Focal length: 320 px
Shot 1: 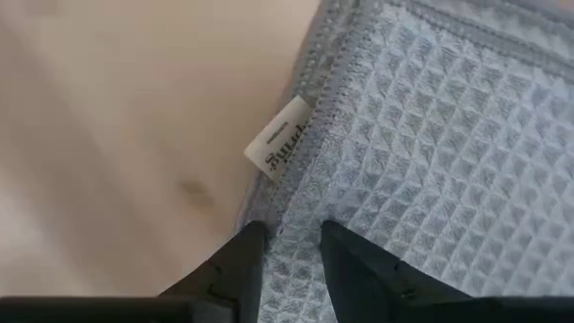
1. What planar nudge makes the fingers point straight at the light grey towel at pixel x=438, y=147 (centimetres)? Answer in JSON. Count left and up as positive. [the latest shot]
{"left_cm": -4.5, "up_cm": 3.0}
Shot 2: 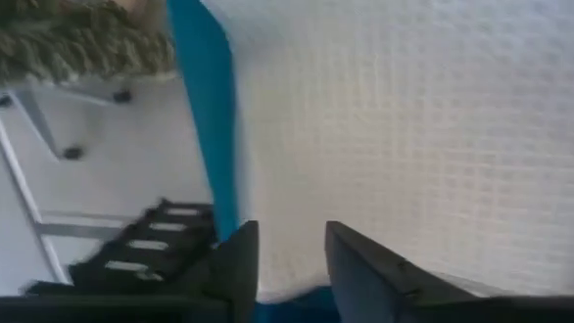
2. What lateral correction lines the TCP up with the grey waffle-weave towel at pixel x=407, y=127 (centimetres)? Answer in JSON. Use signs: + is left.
{"left_cm": -5.7}
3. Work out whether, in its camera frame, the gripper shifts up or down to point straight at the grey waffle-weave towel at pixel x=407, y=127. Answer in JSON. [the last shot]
{"value": "up"}
